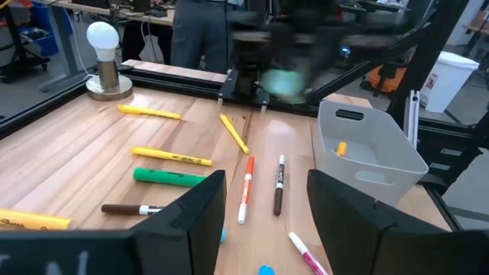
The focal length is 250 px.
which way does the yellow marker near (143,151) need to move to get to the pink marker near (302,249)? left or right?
Right
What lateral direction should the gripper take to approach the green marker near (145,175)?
Left
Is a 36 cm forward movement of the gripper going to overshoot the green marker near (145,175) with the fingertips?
Yes
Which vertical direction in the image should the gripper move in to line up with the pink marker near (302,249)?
Down
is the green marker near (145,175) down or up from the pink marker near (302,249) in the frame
Up
